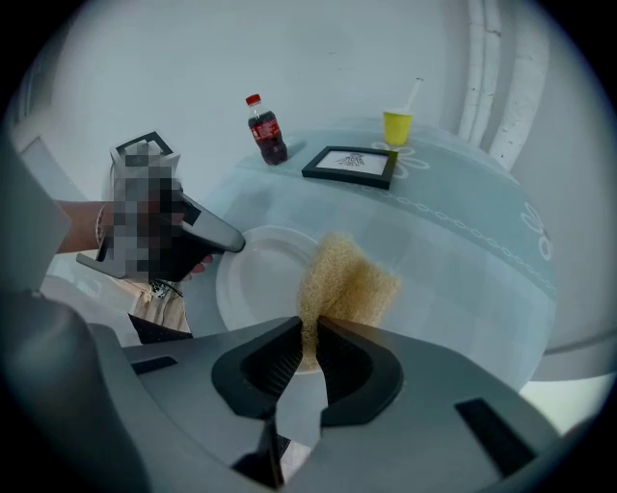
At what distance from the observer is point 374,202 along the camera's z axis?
18.7cm

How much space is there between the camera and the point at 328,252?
0.119 meters

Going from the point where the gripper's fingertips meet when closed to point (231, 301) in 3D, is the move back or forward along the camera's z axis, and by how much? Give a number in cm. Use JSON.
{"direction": "forward", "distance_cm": 3.6}

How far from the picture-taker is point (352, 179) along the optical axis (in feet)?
0.707

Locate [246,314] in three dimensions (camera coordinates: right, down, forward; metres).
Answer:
(-0.064, 0.069, 0.135)

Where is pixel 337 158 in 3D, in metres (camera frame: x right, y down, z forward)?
(0.057, -0.173, 0.257)

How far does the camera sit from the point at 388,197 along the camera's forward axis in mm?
186

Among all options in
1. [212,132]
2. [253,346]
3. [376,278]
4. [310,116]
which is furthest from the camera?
[310,116]

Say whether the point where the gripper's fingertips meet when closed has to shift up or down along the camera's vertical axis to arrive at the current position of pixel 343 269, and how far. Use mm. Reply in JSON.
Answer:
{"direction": "up", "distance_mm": 35}

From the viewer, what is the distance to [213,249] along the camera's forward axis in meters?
0.165

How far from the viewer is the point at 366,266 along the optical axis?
0.117 m

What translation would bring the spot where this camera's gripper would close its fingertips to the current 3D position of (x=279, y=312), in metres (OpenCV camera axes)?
(-0.022, 0.011, 0.027)

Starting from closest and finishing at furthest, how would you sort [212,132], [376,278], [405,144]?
[376,278]
[405,144]
[212,132]

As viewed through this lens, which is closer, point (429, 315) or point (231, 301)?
point (429, 315)

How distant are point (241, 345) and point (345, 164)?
11.26 inches

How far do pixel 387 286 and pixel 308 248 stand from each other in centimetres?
8.4

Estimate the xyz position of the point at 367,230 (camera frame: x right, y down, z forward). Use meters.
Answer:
(0.070, -0.019, 0.166)

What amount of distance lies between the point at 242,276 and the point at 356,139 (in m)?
0.405

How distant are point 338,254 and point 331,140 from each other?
375 mm

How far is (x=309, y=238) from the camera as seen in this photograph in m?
0.159

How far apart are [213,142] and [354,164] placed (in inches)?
24.23

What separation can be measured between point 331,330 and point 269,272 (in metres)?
0.100

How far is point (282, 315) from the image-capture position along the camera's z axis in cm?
13.1

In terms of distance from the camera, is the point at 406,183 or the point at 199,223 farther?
the point at 406,183

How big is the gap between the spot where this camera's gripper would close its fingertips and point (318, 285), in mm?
27

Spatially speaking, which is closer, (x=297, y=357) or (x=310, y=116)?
(x=297, y=357)

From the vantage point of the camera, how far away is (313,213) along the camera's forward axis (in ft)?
0.660
